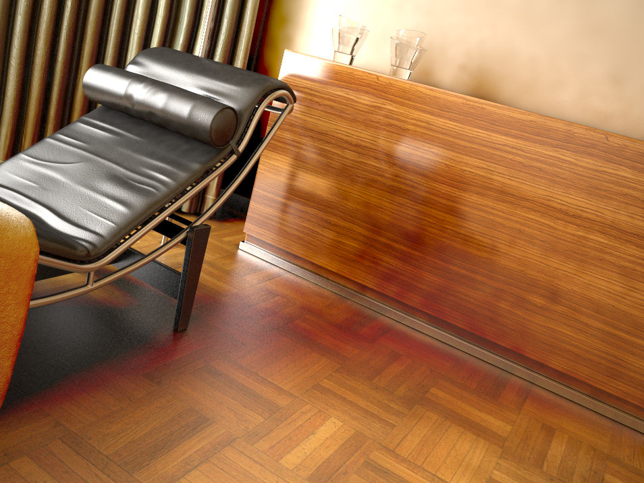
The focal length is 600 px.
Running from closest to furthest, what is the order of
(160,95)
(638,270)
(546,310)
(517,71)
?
(160,95)
(638,270)
(546,310)
(517,71)

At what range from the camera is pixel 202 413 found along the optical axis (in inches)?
59.7

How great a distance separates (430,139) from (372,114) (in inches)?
9.9

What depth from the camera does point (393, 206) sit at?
2273mm

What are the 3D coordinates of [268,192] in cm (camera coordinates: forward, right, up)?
(255, -23, 21)

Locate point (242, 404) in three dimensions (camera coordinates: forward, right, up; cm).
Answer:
(159, -20, -42)

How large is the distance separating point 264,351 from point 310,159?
34.3 inches

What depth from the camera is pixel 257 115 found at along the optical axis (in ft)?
6.03

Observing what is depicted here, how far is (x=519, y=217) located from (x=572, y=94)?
0.64m

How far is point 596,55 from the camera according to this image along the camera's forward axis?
7.34 feet

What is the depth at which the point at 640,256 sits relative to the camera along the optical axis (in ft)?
6.19

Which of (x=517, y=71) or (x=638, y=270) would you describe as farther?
(x=517, y=71)

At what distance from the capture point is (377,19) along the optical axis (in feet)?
8.68

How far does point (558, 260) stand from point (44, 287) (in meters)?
1.68

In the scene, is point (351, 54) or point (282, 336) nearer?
point (282, 336)

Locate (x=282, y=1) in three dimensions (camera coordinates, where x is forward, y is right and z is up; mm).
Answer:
(2873, -197, 1192)

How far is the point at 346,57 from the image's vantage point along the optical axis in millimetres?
2415

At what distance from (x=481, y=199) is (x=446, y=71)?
0.73 m

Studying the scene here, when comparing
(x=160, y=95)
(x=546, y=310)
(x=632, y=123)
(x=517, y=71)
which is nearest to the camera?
(x=160, y=95)

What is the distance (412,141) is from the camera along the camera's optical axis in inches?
86.4

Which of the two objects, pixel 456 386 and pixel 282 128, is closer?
pixel 456 386

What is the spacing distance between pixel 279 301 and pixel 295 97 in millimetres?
759

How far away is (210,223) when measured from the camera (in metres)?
2.92
